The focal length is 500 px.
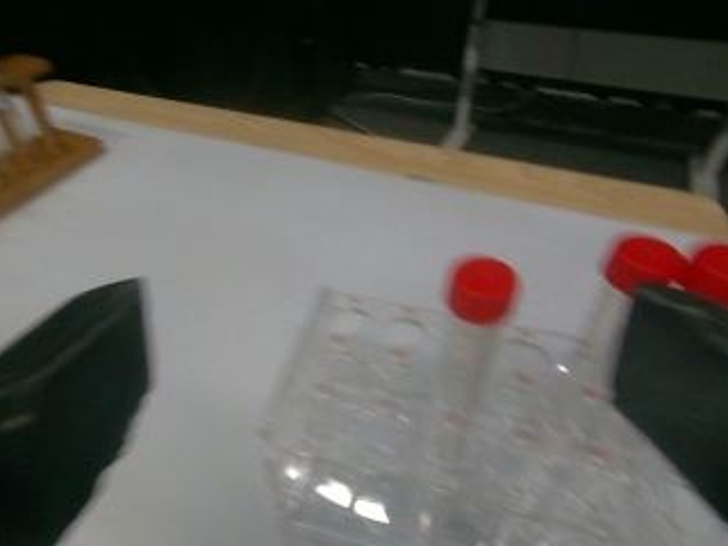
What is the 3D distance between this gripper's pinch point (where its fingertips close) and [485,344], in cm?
6.0

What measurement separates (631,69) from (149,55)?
143.8cm

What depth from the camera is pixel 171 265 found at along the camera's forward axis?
0.34 m

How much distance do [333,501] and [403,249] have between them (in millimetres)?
193

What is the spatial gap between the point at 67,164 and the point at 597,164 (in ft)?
5.26

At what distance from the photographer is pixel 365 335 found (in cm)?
20.8

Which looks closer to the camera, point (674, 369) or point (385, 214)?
point (674, 369)

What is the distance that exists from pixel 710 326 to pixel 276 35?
64.71 inches

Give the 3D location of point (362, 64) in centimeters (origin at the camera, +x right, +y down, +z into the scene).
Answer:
(-0.8, -93.0, 220.8)

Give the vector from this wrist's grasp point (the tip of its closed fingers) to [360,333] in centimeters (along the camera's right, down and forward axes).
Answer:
(-0.3, 1.9, 9.6)

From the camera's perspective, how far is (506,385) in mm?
191

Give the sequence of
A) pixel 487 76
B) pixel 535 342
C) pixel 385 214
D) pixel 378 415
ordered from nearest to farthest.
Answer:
pixel 378 415, pixel 535 342, pixel 385 214, pixel 487 76

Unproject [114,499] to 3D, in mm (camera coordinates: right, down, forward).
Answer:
(-116, 105, 221)

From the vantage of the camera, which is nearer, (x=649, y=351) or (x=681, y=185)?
(x=649, y=351)

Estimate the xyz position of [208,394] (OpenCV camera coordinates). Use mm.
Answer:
(-85, 67, 265)

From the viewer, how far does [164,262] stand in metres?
0.34

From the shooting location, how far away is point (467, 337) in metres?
0.16

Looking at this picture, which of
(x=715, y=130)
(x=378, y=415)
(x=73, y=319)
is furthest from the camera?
(x=715, y=130)

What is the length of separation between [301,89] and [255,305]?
61.49 inches

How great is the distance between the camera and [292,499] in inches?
8.42

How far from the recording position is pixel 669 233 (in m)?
0.37

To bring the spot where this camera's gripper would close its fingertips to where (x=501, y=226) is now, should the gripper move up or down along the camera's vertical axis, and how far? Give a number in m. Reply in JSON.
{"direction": "up", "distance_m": 0.041}

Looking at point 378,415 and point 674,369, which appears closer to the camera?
point 674,369

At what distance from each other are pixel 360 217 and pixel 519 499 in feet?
0.84

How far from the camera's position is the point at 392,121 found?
1865mm

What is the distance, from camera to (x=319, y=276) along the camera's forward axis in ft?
1.10

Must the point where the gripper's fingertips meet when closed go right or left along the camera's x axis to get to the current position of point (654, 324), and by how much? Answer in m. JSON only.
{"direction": "right", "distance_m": 0.045}
